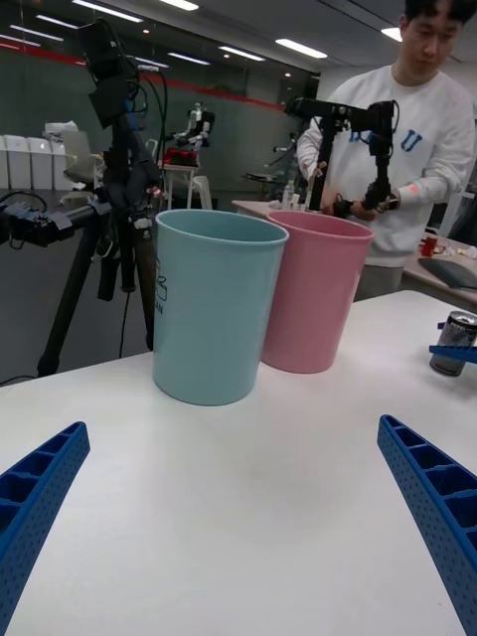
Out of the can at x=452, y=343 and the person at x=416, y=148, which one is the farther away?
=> The person.
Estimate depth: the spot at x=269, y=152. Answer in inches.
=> The spot at x=269, y=152 sits about 216.2 in away.
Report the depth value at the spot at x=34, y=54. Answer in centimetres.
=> I'd estimate 390.9 cm.
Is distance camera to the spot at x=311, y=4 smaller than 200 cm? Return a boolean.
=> false
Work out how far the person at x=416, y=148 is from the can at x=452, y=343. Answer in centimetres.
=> The distance is about 71.5 cm.
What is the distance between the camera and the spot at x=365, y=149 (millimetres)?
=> Estimated at 1158 mm.
